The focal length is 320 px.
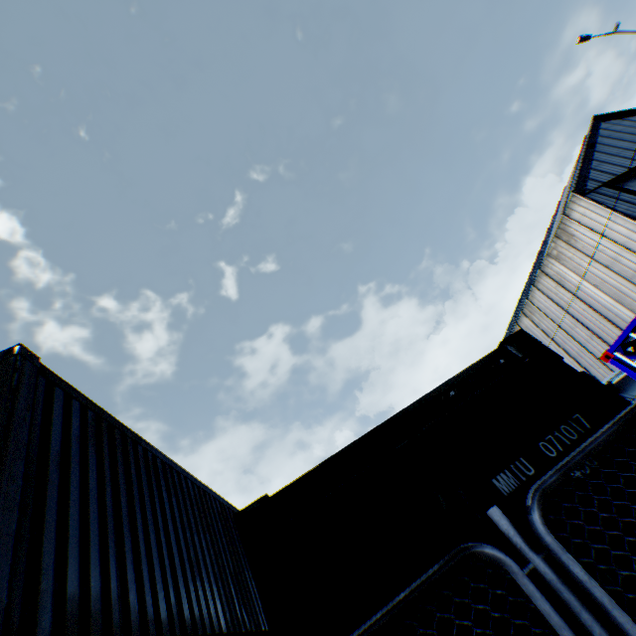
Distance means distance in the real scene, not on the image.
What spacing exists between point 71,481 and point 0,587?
1.29 meters

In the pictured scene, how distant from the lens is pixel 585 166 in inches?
826

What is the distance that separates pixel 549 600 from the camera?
160 centimetres

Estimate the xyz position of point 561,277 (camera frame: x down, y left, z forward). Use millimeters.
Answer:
(-2676, -16219, 21141)

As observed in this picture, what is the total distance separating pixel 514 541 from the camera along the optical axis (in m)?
1.62

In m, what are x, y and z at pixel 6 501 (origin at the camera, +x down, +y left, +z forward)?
(1.45, 2.46, 2.51)

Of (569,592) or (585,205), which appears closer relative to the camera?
(569,592)

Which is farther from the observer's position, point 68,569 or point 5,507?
point 68,569

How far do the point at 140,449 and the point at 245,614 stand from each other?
3.75m

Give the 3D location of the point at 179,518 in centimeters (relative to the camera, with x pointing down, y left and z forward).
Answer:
(333, 231, 529)

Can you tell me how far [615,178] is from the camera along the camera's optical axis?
1942 cm

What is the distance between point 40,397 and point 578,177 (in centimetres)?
2761

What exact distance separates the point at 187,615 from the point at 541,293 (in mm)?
26694

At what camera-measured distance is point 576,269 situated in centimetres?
1991

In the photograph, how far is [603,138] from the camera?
914 inches

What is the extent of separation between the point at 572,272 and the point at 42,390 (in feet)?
84.6

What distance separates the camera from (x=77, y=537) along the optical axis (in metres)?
3.07

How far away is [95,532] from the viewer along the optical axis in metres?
3.34

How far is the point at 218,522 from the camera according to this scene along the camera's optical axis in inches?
272

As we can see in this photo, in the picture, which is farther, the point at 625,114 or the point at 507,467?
the point at 625,114

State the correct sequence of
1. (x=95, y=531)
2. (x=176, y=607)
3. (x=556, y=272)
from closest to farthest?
1. (x=95, y=531)
2. (x=176, y=607)
3. (x=556, y=272)

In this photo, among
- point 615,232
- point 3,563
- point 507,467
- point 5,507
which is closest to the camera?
point 507,467

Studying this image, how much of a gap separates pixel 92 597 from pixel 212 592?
2936mm
